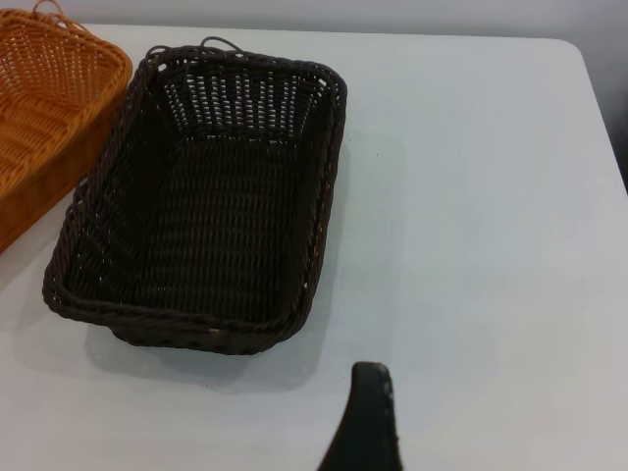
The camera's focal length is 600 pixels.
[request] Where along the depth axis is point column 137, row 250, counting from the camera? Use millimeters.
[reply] about 555 mm
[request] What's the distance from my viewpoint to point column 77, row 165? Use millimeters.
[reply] about 602 mm
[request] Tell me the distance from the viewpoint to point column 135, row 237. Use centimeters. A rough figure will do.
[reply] about 56 cm
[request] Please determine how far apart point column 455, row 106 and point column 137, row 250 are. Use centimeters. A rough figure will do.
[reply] about 39 cm
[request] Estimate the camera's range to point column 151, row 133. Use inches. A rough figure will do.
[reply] about 23 in
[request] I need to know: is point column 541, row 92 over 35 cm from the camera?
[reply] yes
